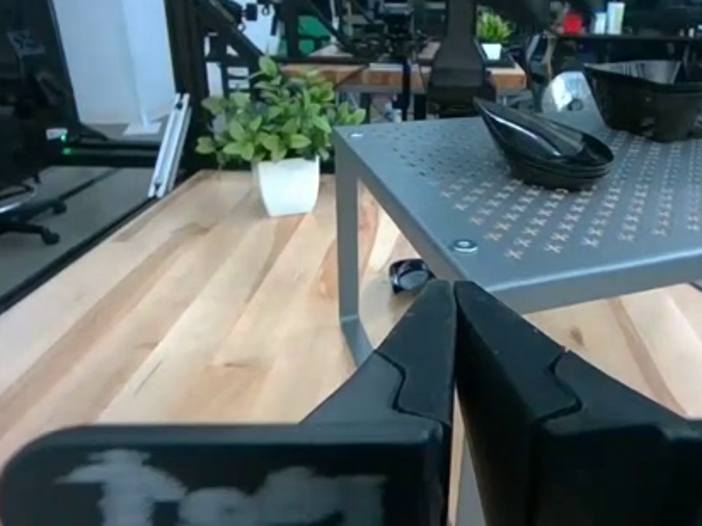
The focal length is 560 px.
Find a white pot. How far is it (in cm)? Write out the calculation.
Location: (287, 177)
Edges: (259, 189), (319, 184)
Size in pixels = sqrt((319 - 259)^2 + (189 - 184)^2) = 60 px
True size ≈ 6.2 cm
Distance = focal length * true size / size in pixels = 560 * 6.2 / 60 = 57.9 cm
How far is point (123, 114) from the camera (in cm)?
425.5
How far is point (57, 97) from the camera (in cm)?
79.3
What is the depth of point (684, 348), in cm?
40.8
